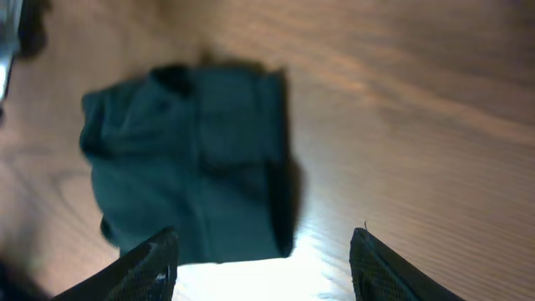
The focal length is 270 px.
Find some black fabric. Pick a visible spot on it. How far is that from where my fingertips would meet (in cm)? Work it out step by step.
Where the fingertips would meet: at (264, 248), depth ≈ 9.5 cm
Black fabric: at (185, 143), depth ≈ 25.3 cm
Ahead = object depth - fingertip depth = 25.3 - 9.5 = 15.8 cm
Right of the fingertips ≈ -7.4 cm
Down from the fingertips ≈ -4.0 cm
Total distance = √(ahead² + right² + down²) = √(15.8² + (-7.4)² + (-4.0)²) = 17.9 cm
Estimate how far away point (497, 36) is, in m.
0.220
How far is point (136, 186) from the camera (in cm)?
25.3
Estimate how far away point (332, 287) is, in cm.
26.4
